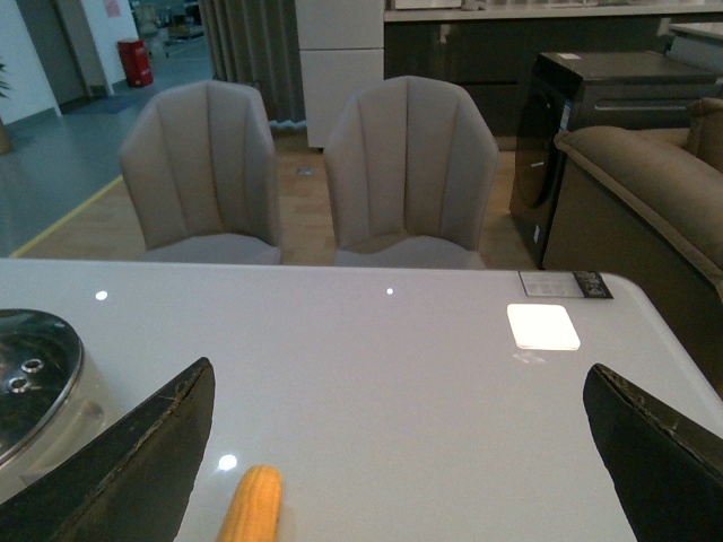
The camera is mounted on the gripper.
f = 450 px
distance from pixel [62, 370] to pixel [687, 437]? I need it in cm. 47.2 centimetres
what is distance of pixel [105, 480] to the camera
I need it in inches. 2.6 inches
